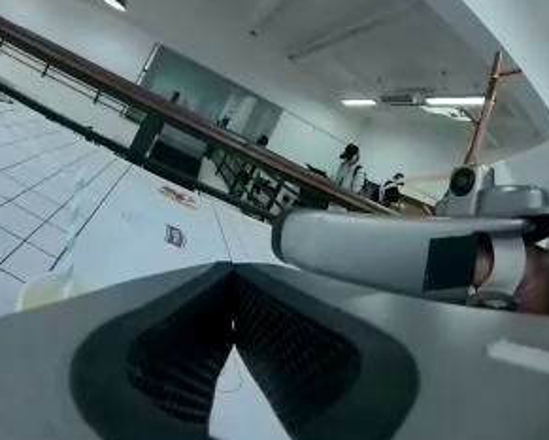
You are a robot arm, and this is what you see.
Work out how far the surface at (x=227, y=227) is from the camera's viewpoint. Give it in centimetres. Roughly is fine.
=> 81 centimeters
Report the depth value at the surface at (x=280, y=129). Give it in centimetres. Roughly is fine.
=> 533 centimeters
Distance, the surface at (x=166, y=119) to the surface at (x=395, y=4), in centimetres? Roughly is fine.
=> 353 centimeters
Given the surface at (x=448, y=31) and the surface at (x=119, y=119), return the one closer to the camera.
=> the surface at (x=448, y=31)
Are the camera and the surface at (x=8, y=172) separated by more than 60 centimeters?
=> no
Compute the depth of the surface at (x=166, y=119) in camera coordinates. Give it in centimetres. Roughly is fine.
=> 90 centimeters
